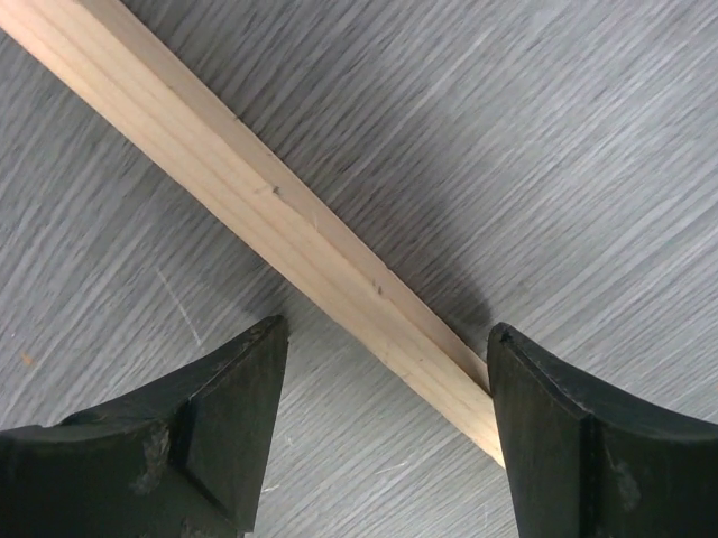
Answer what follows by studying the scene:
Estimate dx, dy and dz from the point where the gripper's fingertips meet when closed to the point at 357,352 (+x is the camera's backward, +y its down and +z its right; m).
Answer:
(-0.007, 0.007, -0.008)

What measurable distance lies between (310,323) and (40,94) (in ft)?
0.295

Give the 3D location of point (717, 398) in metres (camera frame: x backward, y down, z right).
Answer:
(-0.163, 0.047, 0.129)

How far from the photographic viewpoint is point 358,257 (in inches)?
5.02

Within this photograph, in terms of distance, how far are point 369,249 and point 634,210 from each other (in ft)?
0.252

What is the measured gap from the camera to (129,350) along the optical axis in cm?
15.5

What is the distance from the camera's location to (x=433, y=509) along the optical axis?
0.618 feet

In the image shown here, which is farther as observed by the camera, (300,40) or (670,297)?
(670,297)

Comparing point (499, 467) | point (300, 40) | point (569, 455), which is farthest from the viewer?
point (499, 467)

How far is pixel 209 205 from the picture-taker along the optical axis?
0.361 feet

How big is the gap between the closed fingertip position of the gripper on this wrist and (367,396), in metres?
0.028

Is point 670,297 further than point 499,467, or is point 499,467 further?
point 499,467

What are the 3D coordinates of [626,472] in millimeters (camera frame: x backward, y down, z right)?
(-59, 26, 34)

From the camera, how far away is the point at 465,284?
5.68 inches

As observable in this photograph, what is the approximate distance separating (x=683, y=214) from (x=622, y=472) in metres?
0.104

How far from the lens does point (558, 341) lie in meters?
0.153

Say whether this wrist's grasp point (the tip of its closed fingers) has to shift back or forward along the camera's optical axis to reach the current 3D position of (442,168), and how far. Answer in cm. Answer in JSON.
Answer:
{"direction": "back", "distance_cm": 2.0}

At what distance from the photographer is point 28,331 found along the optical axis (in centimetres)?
15.2

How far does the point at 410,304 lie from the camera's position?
135mm

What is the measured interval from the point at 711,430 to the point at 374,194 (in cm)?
9.2

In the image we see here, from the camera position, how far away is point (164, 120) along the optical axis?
103 millimetres

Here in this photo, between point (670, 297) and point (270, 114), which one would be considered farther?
point (670, 297)

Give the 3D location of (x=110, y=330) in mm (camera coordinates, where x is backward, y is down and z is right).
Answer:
(-152, 19, -75)

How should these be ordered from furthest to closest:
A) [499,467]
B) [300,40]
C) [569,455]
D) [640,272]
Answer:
[499,467] → [640,272] → [300,40] → [569,455]

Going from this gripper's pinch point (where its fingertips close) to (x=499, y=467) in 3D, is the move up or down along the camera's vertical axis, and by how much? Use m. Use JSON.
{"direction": "down", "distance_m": 0.055}

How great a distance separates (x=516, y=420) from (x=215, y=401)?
0.067 m

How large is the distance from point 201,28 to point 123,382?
110 millimetres
